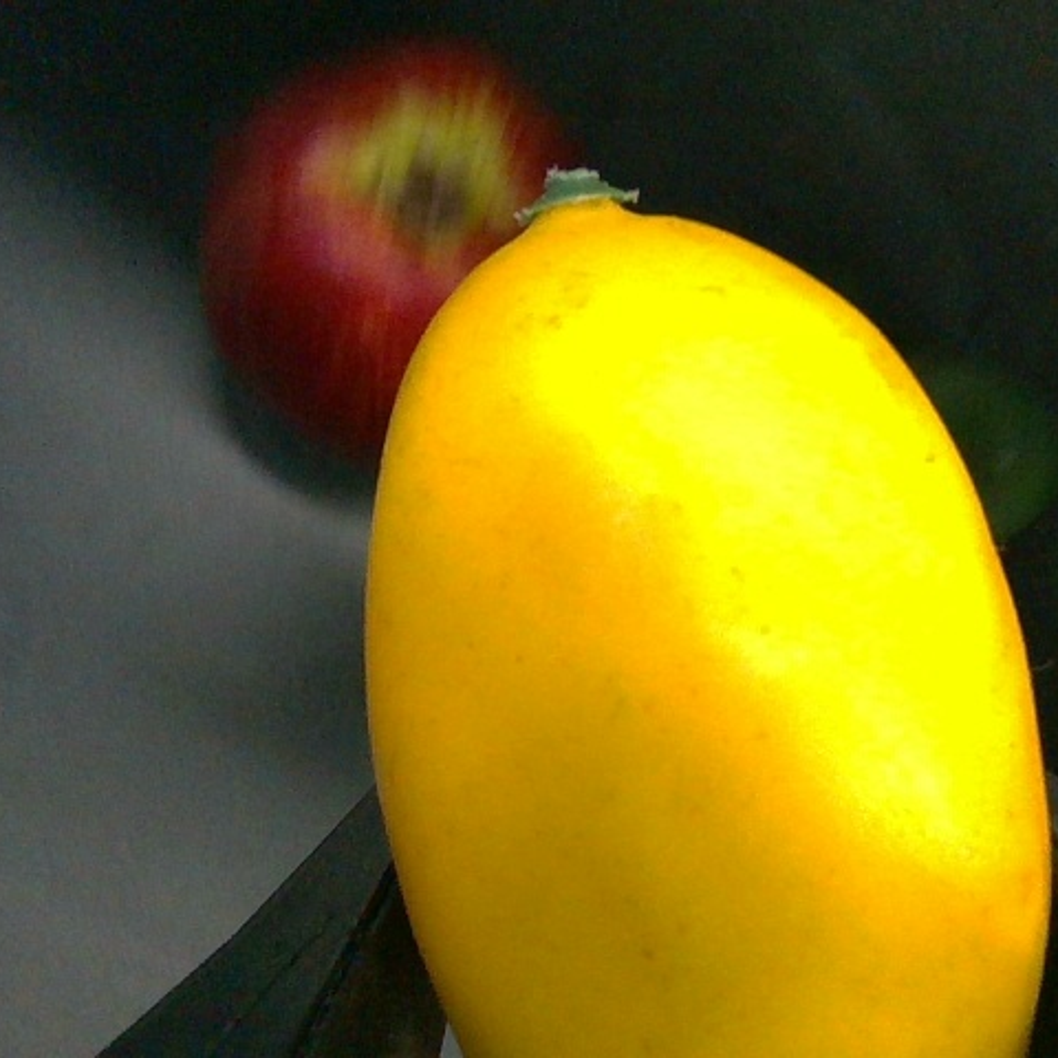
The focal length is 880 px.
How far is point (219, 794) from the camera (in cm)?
19.9
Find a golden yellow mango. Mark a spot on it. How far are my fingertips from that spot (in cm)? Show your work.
Where the fingertips would meet: pixel (691, 736), depth ≈ 10.0 cm
Golden yellow mango: pixel (710, 664), depth ≈ 6.0 cm
Forward = object depth - fingertip depth = 6.0 - 10.0 = -4.0 cm
Right of the fingertips ≈ -0.2 cm
Down from the fingertips ≈ -1.4 cm
Total distance = sqrt(forward^2 + right^2 + down^2) = sqrt((-4.0)^2 + (-0.2)^2 + (-1.4)^2) = 4.2 cm
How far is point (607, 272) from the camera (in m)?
0.070
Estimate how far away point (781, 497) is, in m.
0.063
